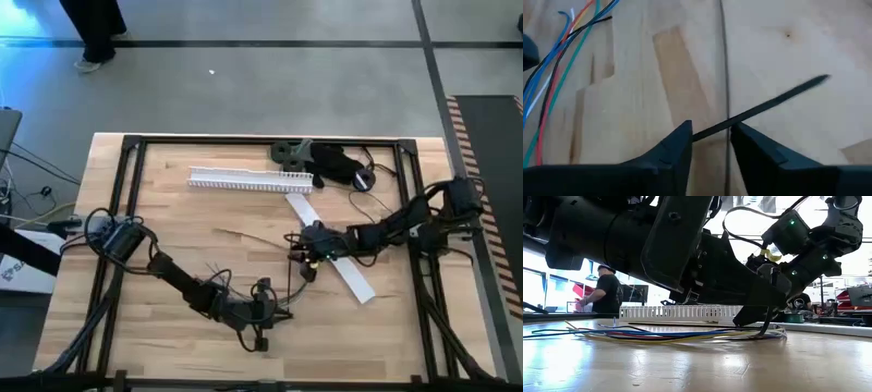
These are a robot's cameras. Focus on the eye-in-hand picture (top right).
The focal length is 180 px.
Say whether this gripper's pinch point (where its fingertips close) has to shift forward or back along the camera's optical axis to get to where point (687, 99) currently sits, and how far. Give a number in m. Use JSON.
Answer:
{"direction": "forward", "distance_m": 0.029}

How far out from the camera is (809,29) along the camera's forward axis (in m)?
0.143

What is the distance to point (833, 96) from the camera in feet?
0.372

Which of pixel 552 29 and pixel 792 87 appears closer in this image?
pixel 792 87

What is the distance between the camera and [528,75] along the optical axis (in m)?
0.205

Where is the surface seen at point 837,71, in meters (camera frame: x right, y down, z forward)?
(0.096, -0.019, 0.120)

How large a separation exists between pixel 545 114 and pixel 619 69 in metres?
0.082

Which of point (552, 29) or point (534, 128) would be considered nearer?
point (534, 128)

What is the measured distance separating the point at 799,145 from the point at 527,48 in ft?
0.604

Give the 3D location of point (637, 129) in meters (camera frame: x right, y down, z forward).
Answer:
(-0.046, 0.024, 0.135)

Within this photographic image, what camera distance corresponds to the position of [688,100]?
13.7 centimetres

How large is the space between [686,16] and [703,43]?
0.047 metres

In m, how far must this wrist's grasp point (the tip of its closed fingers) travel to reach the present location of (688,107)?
0.033

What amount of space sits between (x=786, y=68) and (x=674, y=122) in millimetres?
93

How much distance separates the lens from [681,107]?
136mm

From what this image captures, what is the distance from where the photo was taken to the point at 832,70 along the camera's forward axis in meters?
0.122

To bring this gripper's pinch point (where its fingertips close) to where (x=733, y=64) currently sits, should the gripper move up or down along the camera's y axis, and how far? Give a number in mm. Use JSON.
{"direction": "up", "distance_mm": 46}

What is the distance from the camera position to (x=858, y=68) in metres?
0.118

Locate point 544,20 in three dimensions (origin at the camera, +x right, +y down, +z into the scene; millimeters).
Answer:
(-233, -119, 266)

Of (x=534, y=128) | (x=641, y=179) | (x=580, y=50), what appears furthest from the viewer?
(x=580, y=50)

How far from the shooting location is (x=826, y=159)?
9.8cm

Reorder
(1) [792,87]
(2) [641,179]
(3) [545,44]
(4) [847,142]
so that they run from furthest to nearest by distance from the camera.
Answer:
1. (3) [545,44]
2. (1) [792,87]
3. (4) [847,142]
4. (2) [641,179]

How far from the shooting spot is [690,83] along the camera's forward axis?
145 mm

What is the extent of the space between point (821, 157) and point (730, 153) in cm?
5.0

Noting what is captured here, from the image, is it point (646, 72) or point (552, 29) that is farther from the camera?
point (552, 29)

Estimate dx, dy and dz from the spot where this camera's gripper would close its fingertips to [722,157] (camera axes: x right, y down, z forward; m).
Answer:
(0.005, 0.019, 0.002)

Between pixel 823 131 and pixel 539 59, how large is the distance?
301mm
